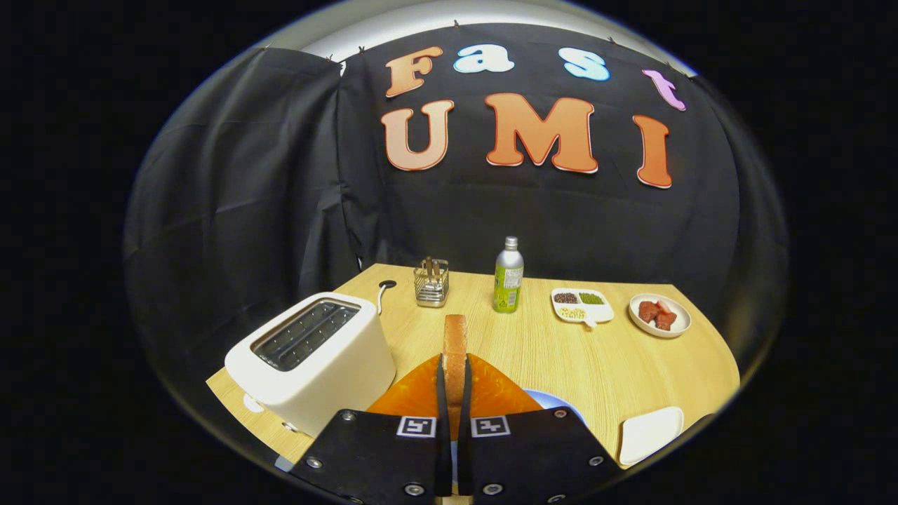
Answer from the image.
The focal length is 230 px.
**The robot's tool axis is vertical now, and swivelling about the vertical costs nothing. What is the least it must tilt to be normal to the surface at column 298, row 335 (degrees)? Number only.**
3

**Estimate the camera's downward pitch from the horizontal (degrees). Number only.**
20

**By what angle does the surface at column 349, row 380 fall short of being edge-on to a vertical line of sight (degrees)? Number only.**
1

